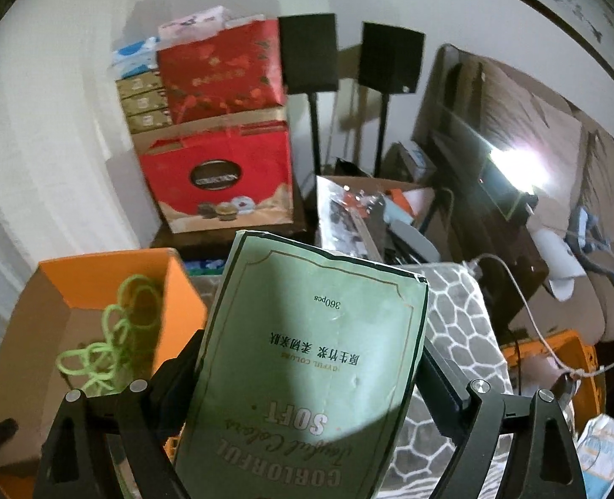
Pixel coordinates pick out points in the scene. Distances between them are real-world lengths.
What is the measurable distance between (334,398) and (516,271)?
1.460ft

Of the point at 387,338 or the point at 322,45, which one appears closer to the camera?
the point at 387,338

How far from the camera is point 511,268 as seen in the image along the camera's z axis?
0.35m

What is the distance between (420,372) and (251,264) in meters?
0.07

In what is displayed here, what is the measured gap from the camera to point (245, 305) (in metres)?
0.08

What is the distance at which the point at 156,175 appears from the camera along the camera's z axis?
1.609 ft

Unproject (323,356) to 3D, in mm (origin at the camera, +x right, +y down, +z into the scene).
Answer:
(5, 33, 76)

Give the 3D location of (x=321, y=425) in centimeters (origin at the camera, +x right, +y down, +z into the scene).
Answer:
(0.4, 5.5, 6.7)

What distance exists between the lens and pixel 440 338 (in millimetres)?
236

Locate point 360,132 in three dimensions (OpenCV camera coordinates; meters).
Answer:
(0.208, -0.462, 0.930)

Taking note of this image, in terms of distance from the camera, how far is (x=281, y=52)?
480mm

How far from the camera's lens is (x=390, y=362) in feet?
0.25

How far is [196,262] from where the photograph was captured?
0.67 metres

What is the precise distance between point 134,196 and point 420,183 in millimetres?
834

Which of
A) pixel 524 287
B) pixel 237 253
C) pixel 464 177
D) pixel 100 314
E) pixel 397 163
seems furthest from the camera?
pixel 397 163

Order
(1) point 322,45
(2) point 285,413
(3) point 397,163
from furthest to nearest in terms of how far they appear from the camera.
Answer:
1. (3) point 397,163
2. (1) point 322,45
3. (2) point 285,413

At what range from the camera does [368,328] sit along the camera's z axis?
8.1 centimetres

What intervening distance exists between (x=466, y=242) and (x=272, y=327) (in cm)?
58.1

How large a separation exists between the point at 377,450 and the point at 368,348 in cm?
3.7

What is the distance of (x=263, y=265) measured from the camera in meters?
0.09

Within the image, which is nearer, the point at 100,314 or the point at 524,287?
the point at 100,314

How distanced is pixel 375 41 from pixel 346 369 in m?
0.81

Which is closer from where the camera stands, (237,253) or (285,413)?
(285,413)
